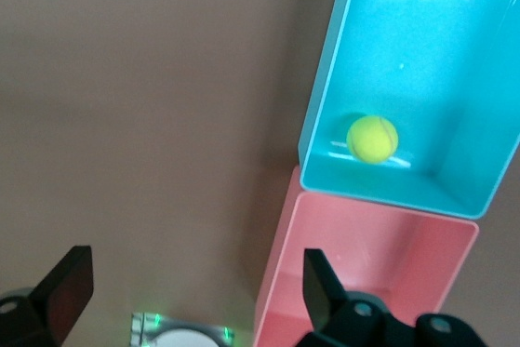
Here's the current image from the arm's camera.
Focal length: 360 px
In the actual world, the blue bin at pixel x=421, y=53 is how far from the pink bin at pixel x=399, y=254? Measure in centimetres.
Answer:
About 33.2 centimetres
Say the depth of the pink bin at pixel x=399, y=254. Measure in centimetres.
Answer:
About 59.7 centimetres
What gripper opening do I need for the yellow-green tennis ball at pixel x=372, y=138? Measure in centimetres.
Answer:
About 6.4 centimetres
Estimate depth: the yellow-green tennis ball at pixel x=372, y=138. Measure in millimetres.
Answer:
About 477 millimetres
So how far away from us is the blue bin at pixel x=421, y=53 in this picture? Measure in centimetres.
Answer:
About 49.3 centimetres
